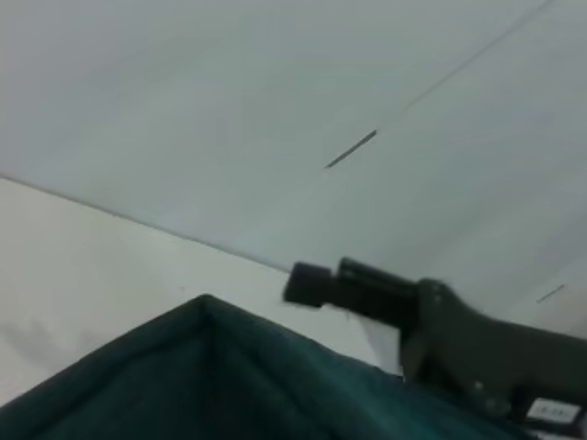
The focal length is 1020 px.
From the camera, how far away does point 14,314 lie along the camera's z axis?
1.606 feet

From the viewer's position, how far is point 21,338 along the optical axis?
19.00 inches

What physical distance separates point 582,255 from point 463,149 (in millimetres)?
507

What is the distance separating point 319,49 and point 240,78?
50 mm

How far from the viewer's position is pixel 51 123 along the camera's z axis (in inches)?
20.78

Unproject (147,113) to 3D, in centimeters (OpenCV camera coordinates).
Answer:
(-8.0, -5.8, 56.1)

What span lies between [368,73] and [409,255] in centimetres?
35.8

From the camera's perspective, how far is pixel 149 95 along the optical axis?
0.546 metres

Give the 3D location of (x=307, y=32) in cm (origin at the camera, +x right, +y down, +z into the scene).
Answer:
(0.8, -10.3, 56.4)

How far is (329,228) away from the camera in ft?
2.697

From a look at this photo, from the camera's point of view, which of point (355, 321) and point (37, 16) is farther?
point (355, 321)

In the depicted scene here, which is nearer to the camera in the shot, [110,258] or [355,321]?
[110,258]

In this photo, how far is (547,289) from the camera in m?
1.310

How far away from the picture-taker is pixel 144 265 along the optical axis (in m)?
0.636

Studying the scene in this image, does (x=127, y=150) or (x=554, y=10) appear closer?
(x=127, y=150)

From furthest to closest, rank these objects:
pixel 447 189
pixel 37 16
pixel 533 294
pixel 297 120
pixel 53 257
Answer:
pixel 533 294 > pixel 447 189 > pixel 297 120 > pixel 53 257 > pixel 37 16

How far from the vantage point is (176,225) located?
69.0 centimetres

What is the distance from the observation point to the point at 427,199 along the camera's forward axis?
0.866m

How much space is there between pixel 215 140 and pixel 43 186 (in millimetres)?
107

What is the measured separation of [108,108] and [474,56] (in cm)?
26.3

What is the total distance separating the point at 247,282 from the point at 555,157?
1.063 feet

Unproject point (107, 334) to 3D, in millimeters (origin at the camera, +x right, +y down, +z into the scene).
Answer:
(-100, 62, 551)

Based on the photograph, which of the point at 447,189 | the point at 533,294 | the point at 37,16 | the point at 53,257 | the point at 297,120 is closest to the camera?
the point at 37,16
